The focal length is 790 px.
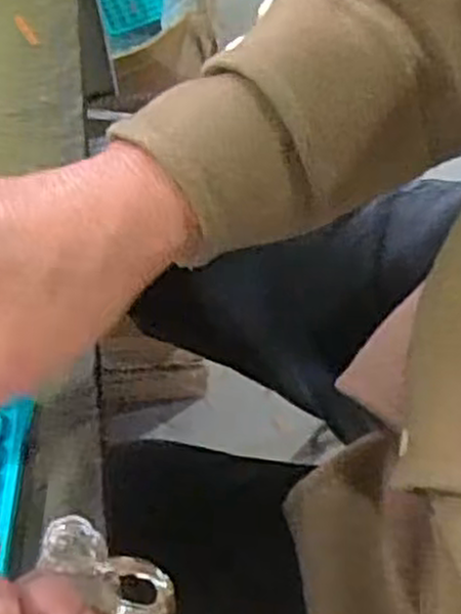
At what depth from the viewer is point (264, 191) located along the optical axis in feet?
0.867

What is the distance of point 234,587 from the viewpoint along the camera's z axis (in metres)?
0.518

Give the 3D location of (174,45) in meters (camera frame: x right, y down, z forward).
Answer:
(-0.067, -0.313, 0.906)

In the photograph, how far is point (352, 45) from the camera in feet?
0.860

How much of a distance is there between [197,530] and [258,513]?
0.043 metres

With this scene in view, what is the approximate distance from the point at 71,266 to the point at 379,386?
0.219 meters

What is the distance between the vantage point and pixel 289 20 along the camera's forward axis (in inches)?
10.62

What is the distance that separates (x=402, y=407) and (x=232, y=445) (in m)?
0.689

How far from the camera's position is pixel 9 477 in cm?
28.8

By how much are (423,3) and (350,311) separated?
8.81 inches

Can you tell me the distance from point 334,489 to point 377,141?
0.205 meters

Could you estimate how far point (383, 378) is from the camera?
406 mm

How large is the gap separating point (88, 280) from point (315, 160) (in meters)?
0.091

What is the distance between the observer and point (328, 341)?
1.561 ft

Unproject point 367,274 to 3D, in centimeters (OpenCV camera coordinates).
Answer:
(8.0, -2.0, 46.4)

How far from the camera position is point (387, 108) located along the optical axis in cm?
27.4

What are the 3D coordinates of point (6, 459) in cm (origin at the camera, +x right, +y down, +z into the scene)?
(-8.0, 5.3, 28.8)

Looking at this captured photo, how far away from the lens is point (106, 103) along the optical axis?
84.5cm
